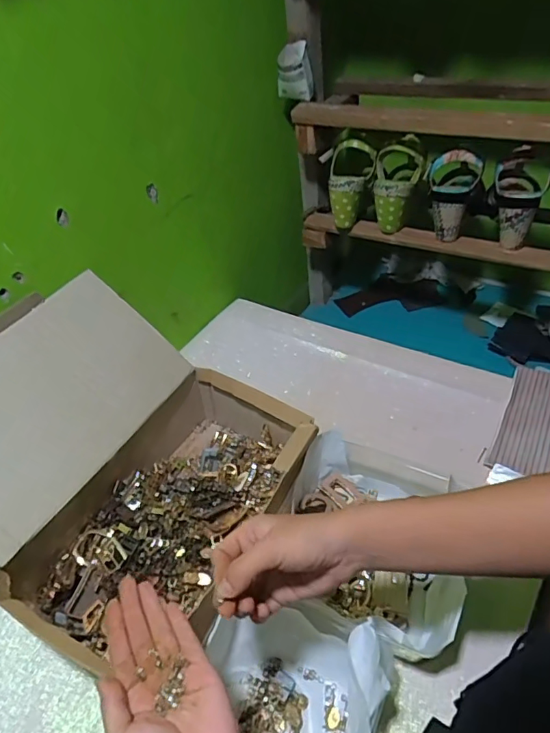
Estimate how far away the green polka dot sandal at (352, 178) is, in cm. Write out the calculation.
Opposite edges: (358, 138), (341, 230)
Actual size across the line of sight ≈ 16.2 cm
Size in pixels = √((358 - 341)² + (230 - 138)²) = 94 px
Focal length ≈ 500 px
Depth = focal length · actual size / size in pixels = 500 · 16.2 / 94 = 86.2 cm
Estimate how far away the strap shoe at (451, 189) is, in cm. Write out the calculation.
Opposite edges: (472, 152), (437, 239)
Actual size across the line of sight ≈ 15.0 cm
Size in pixels = √((472 - 437)² + (239 - 152)²) = 94 px
Depth = focal length · actual size / size in pixels = 500 · 15.0 / 94 = 79.8 cm
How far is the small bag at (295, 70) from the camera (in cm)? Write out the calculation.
Opposite edges: (297, 40), (298, 101)
Actual size across the line of sight ≈ 10.2 cm
Size in pixels = √((298 - 297)² + (101 - 40)²) = 61 px
Depth = focal length · actual size / size in pixels = 500 · 10.2 / 61 = 83.6 cm
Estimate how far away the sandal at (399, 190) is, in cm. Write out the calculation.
Opposite edges: (404, 136), (391, 234)
Actual size across the line of sight ≈ 16.7 cm
Size in pixels = √((404 - 391)² + (234 - 136)²) = 99 px
Depth = focal length · actual size / size in pixels = 500 · 16.7 / 99 = 84.3 cm
